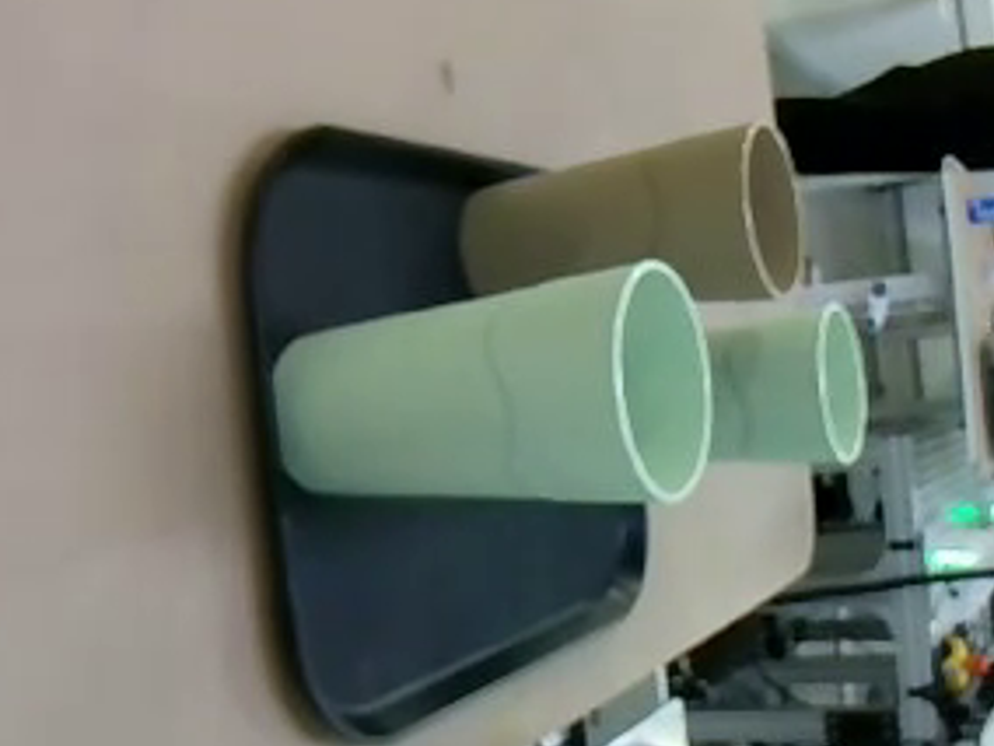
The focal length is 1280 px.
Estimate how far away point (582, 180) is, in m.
0.606
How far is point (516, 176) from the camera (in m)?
0.667
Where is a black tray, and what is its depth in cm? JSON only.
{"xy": [411, 604], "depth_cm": 56.7}
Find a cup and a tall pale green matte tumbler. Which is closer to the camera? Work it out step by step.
Cup: at (705, 208), depth ≈ 57.3 cm
Tall pale green matte tumbler: at (565, 387), depth ≈ 42.9 cm
Compare the depths: 42.9 < 57.3
Closer to the camera: tall pale green matte tumbler
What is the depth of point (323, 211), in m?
0.534
